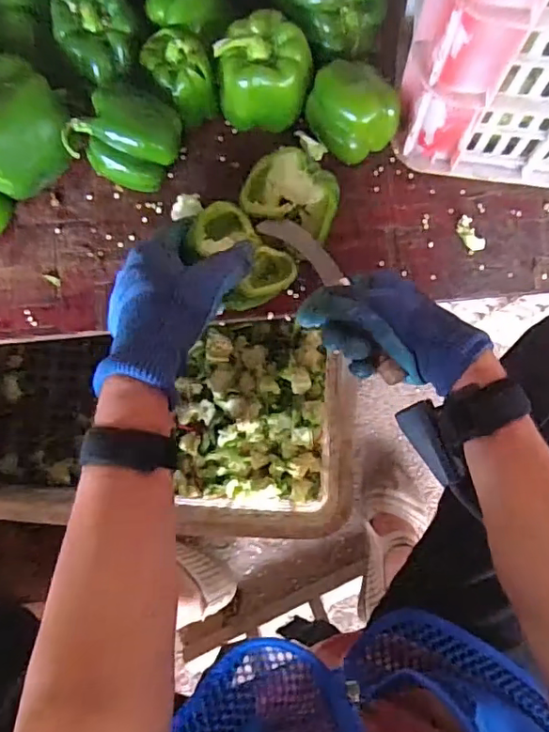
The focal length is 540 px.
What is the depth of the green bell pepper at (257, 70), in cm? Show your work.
Endpoints: (262, 9), (263, 131)
Real span ≈ 10.3 cm
Span in pixels = √((263 − 262)² + (131 − 9)²) = 122 px
Depth = focal length × real span / span in pixels = 540 × 10.3 / 122 = 45.6 cm
